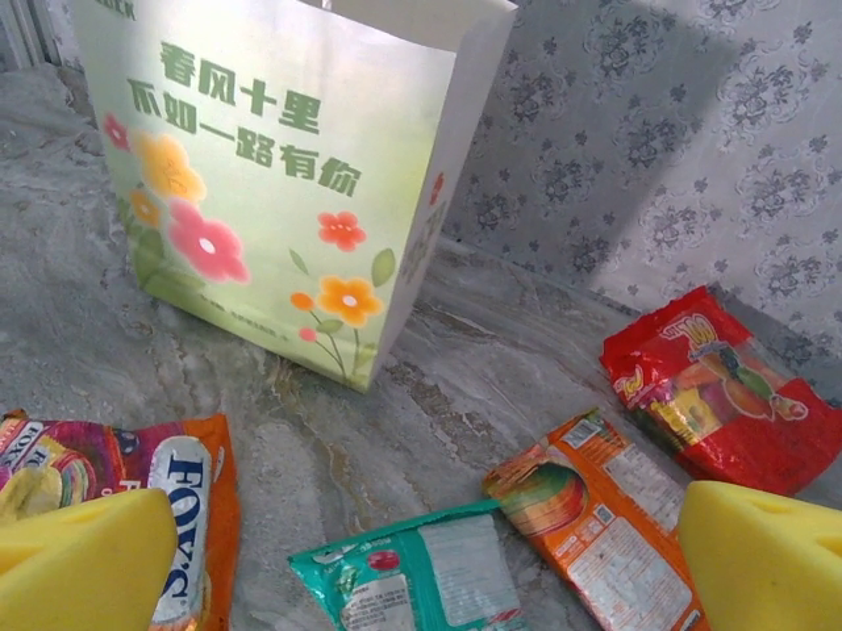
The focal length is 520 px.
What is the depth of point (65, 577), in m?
0.067
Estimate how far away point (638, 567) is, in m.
0.324
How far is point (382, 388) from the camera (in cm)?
41.6
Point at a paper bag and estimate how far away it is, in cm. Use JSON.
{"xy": [263, 171], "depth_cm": 28.5}
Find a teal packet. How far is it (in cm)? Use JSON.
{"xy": [408, 579], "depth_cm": 27.8}
